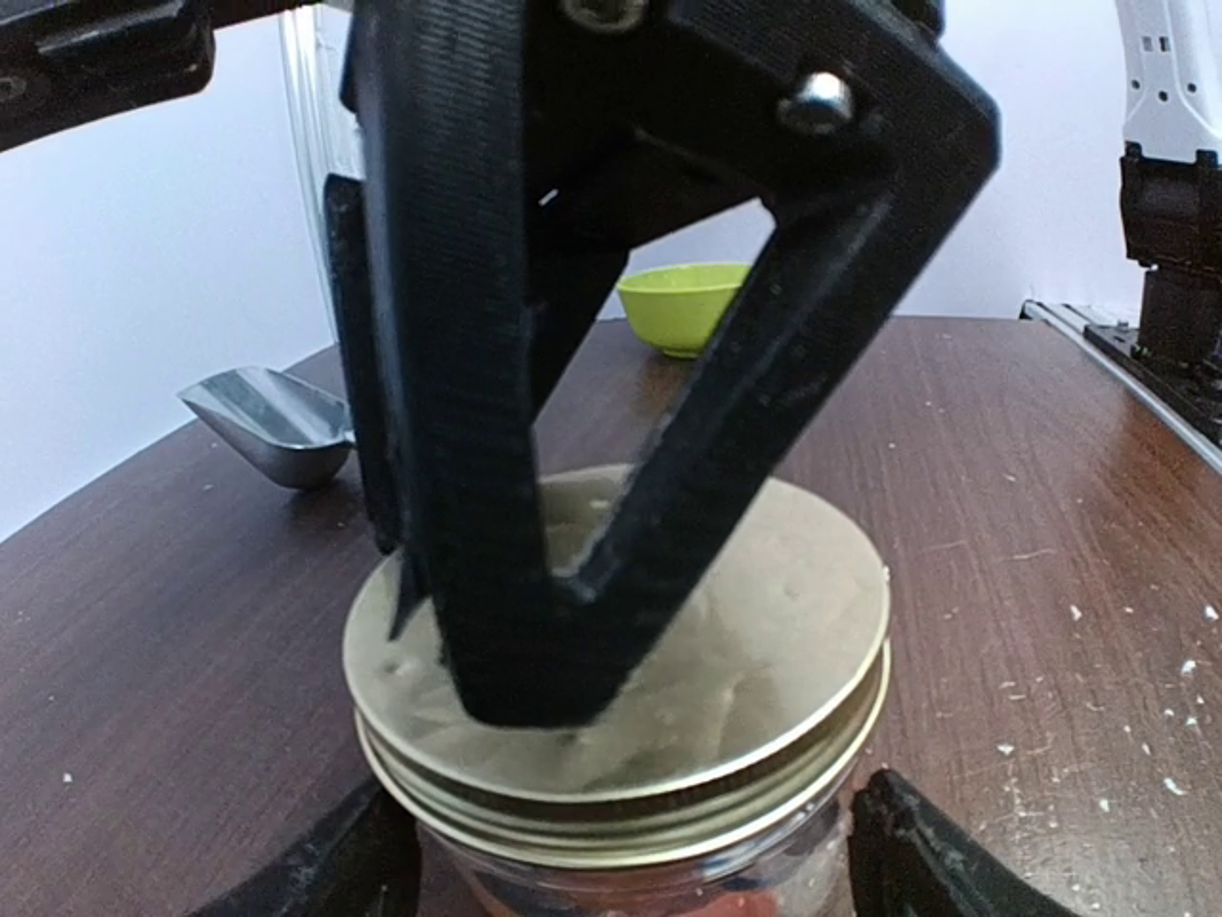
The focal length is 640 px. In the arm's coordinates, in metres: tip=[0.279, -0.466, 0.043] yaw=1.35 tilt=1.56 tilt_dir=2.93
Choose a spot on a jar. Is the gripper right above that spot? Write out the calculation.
Jar: pixel (690, 803)
Spot straight below the gripper: (655, 904)
Gap right in the picture ~ 0.010 m
Gap up in the picture ~ -0.023 m, ignoring height (the point only appears above the landing spot because of the viewpoint)
Picture right, in the arm's axes = (cos(yaw), sin(yaw)) = (cos(1.35), sin(1.35)) = (0.219, 0.976)
Picture up, in the arm's axes = (-sin(yaw), cos(yaw)) = (-0.976, 0.219)
Move = gap right * picture right + gap up * picture up = 0.010 * (0.219, 0.976) + (-0.023) * (-0.976, 0.219) = (0.025, 0.005) m
Target = tip + move = (0.279, -0.466) + (0.025, 0.005) = (0.304, -0.461) m
Length of the move = sqrt(0.025**2 + 0.005**2) = 0.025 m
Lined up (within 0.02 m)? 0.025 >= 0.02, so no
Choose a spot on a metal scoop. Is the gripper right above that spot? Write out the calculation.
Metal scoop: pixel (298, 425)
Spot straight below the gripper: (655, 904)
Gap right in the picture ~ -0.181 m
Gap up in the picture ~ 0.231 m
Picture right, in the arm's axes = (cos(yaw), sin(yaw)) = (cos(1.35), sin(1.35)) = (0.219, 0.976)
Picture up, in the arm's axes = (-sin(yaw), cos(yaw)) = (-0.976, 0.219)
Move = gap right * picture right + gap up * picture up = -0.181 * (0.219, 0.976) + 0.231 * (-0.976, 0.219) = (-0.265, -0.126) m
Target = tip + move = (0.279, -0.466) + (-0.265, -0.126) = (0.014, -0.592) m
Length of the move = sqrt((-0.265)**2 + (-0.126)**2) = 0.293 m
Lined up (within 0.02 m)? 0.293 >= 0.02, so no
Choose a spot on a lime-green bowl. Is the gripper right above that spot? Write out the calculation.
Lime-green bowl: pixel (676, 304)
Spot straight below the gripper: (655, 904)
Gap right in the picture ~ 0.029 m
Gap up in the picture ~ 0.343 m
Picture right, in the arm's axes = (cos(yaw), sin(yaw)) = (cos(1.35), sin(1.35)) = (0.219, 0.976)
Picture up, in the arm's axes = (-sin(yaw), cos(yaw)) = (-0.976, 0.219)
Move = gap right * picture right + gap up * picture up = 0.029 * (0.219, 0.976) + 0.343 * (-0.976, 0.219) = (-0.328, 0.103) m
Target = tip + move = (0.279, -0.466) + (-0.328, 0.103) = (-0.049, -0.363) m
Length of the move = sqrt((-0.328)**2 + 0.103**2) = 0.344 m
Lined up (within 0.02 m)? 0.344 >= 0.02, so no
